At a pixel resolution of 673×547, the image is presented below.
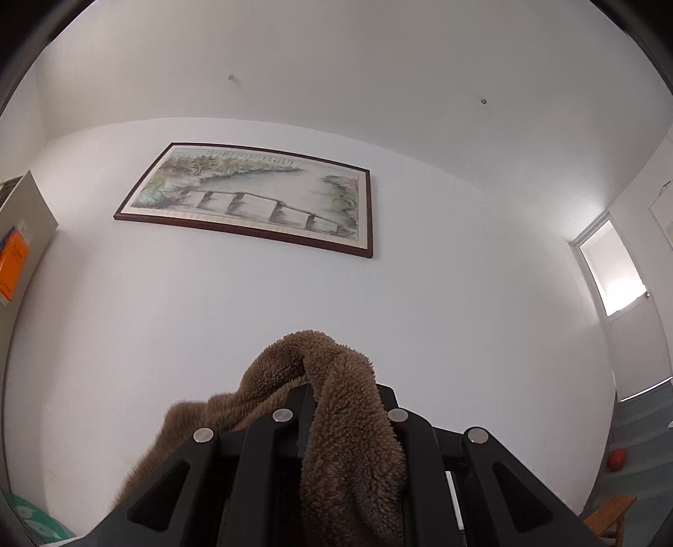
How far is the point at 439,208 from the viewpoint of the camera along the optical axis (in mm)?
1420

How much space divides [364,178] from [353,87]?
2.150 feet

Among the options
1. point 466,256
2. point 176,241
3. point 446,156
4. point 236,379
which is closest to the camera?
point 236,379

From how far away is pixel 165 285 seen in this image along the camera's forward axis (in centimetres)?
77.8

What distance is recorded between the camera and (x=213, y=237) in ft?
3.08

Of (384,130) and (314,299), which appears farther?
(384,130)

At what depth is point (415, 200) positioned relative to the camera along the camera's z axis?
4.575 ft

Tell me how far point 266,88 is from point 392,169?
999 millimetres

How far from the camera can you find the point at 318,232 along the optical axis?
106.9 centimetres

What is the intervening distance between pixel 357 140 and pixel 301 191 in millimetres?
788

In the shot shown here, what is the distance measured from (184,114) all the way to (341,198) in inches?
57.03

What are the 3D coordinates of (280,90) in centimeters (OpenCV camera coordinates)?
(-36.6, -120.3, 137.5)

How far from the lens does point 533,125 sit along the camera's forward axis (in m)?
1.28

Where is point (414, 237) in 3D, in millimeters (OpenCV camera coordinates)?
(373, -175, 1206)

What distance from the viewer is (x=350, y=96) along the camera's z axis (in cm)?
140.8

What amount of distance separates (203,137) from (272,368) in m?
1.73

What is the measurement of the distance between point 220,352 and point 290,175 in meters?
0.91

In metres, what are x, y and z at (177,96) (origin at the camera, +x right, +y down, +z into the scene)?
(-1.144, -1.319, 1.309)

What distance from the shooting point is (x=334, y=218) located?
3.730 feet

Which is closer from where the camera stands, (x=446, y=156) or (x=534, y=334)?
(x=534, y=334)

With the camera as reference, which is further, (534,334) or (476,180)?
(476,180)

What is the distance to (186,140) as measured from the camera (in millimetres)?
1295

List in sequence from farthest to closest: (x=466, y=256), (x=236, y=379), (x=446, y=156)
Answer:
(x=446, y=156) > (x=466, y=256) > (x=236, y=379)
